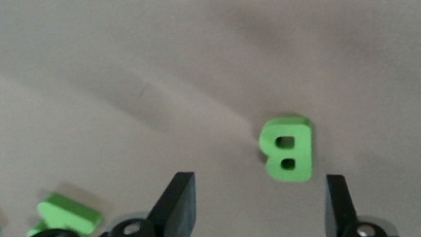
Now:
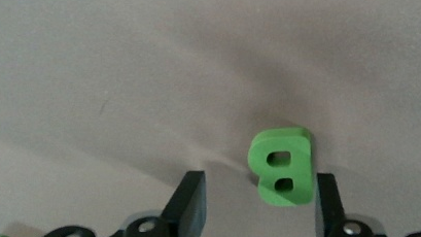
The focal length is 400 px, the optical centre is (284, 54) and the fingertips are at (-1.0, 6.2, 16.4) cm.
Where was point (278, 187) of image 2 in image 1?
[283, 165]
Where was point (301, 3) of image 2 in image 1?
[310, 15]
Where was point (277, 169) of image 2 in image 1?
[283, 151]
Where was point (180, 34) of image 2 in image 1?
[209, 36]
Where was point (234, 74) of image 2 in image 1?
[251, 71]
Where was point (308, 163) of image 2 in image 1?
[309, 147]
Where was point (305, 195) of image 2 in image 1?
[306, 173]
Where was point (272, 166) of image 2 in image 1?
[278, 148]
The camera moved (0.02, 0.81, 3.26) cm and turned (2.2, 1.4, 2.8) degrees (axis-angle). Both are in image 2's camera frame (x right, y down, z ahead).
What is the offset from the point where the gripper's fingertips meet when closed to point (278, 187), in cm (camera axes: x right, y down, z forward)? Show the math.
Match in image 1: (283, 165)
Lens distortion: small
Corrected for the turn = (283, 165) rotated by (-2.2, -1.4, -2.8) degrees = (279, 182)
Parallax in y = 182 - 187 = -5 px, too small to triangulate
Depth by eye ≈ 16.4 cm
Right of the camera = (x - centre x) · depth / focal length = (278 - 284) · 16.4 / 400 = -0.2 cm
Down from the camera = (y - centre y) · depth / focal length = (187 - 54) · 16.4 / 400 = 5.5 cm
From the fingertips = (right, down, depth) - fingertips = (-0.2, 5.5, 16.4) - (-1.0, 6.2, 16.4) = (0.8, -0.7, 0.0) cm
Would the fingertips close on that exact spot? yes
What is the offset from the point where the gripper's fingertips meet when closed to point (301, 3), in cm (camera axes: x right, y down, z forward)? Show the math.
Match in image 1: (310, 15)
Lens distortion: small
Corrected for the turn = (310, 15) rotated by (-2.2, -1.4, -2.8) degrees = (299, 30)
Parallax in y = 30 - 3 = 27 px
Pixels from centre = 30 - 54 = -24 px
Depth = (focal length · move down - pixels from centre · move ahead) / parallax = (400 · 0.81 - (-24) · 3.26) / 27 = (324 - (-78.24)) / 27 = 402.24 / 27 = 14.9 cm
Right of the camera = (x - centre x) · depth / focal length = (301 - 284) · 14.9 / 400 = 0.6 cm
Down from the camera = (y - centre y) · depth / focal length = (3 - 54) · 14.9 / 400 = -1.9 cm
From the fingertips = (right, down, depth) - fingertips = (0.6, -1.9, 14.9) - (-1.0, 6.2, 16.4) = (1.6, -8.1, -1.5) cm
Would the fingertips close on that exact spot? no
